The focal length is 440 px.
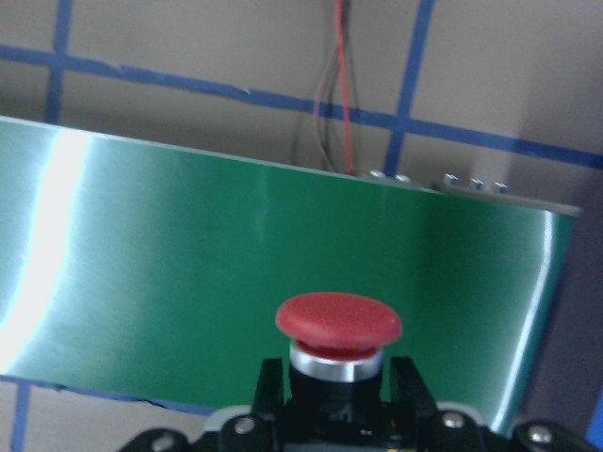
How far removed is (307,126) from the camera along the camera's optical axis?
0.302 metres

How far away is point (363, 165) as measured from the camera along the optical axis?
1.006 feet

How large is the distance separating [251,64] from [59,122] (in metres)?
0.139

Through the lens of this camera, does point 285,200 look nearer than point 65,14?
Yes

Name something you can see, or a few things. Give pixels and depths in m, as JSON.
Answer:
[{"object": "red-capped button", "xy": [338, 323], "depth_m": 0.139}]

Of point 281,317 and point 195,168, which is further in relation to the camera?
point 195,168

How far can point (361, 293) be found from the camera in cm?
25.0

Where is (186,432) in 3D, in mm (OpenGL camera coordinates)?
(-91, -161, -340)

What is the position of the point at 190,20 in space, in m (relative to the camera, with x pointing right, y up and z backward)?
(-0.075, 0.137, -0.292)

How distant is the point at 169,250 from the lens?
24.6 centimetres

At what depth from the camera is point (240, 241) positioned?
24.5 cm

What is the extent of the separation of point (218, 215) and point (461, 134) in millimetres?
177

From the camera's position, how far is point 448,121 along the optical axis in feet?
0.990

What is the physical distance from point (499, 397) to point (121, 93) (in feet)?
1.022

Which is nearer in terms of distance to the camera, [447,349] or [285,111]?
[447,349]

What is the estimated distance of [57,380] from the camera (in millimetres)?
256

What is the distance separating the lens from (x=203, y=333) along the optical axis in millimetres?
253

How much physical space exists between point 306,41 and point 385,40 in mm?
53
